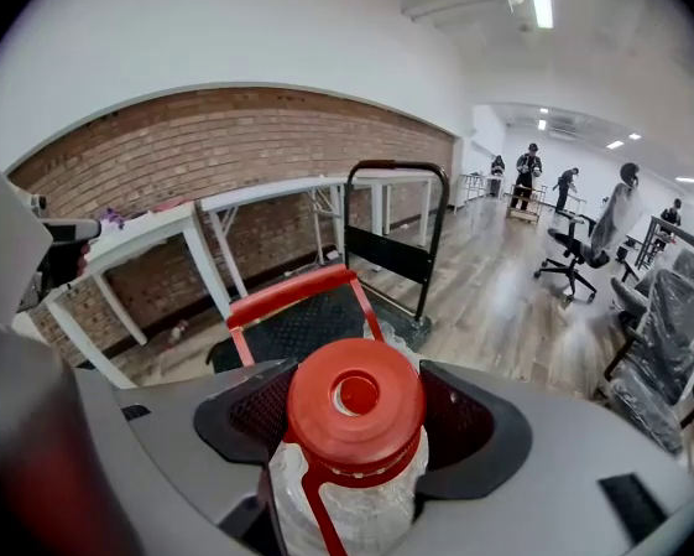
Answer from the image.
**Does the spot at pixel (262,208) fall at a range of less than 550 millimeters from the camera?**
no

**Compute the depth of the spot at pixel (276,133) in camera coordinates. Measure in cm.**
109

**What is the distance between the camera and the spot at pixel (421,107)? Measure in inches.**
64

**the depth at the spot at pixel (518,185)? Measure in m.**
2.55

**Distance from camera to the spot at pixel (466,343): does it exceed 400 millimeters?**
yes

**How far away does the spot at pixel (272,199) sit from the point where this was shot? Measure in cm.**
129

